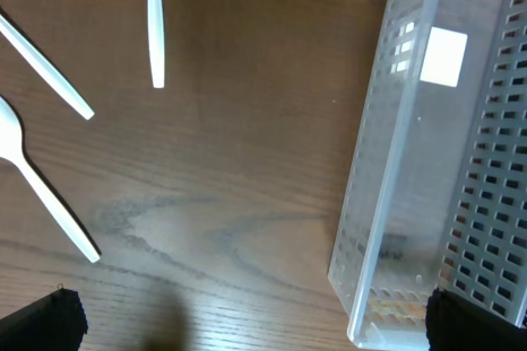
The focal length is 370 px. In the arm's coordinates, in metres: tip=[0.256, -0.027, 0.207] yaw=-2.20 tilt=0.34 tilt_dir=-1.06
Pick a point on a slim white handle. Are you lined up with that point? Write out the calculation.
Slim white handle: at (35, 58)
Going straight down, the gripper lands at: (211, 183)
Error right in the image ~ -0.133 m
Error up in the image ~ 0.099 m
Image right, in the arm's axes = (cos(yaw), sin(yaw)) = (cos(-2.20), sin(-2.20)) = (-0.589, -0.808)
Image up, in the arm's axes = (-sin(yaw), cos(yaw)) = (0.808, -0.589)
Move = error right * image right + error up * image up = -0.133 * (-0.589, -0.808) + 0.099 * (0.808, -0.589) = (0.158, 0.049) m
Target = tip + move = (0.256, -0.027) + (0.158, 0.049) = (0.414, 0.022) m
Distance to move = sqrt(0.158**2 + 0.049**2) = 0.165 m
Lined up (within 0.02 m)? 0.165 >= 0.02, so no
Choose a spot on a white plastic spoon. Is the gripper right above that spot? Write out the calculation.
White plastic spoon: at (155, 26)
Going straight down, the gripper lands at: (211, 183)
Error right in the image ~ -0.043 m
Error up in the image ~ 0.125 m
Image right, in the arm's axes = (cos(yaw), sin(yaw)) = (cos(-2.20), sin(-2.20)) = (-0.589, -0.808)
Image up, in the arm's axes = (-sin(yaw), cos(yaw)) = (0.808, -0.589)
Move = error right * image right + error up * image up = -0.043 * (-0.589, -0.808) + 0.125 * (0.808, -0.589) = (0.126, -0.039) m
Target = tip + move = (0.256, -0.027) + (0.126, -0.039) = (0.382, -0.066) m
Distance to move = sqrt(0.126**2 + (-0.039)**2) = 0.132 m
Lined up (within 0.02 m)? 0.132 >= 0.02, so no
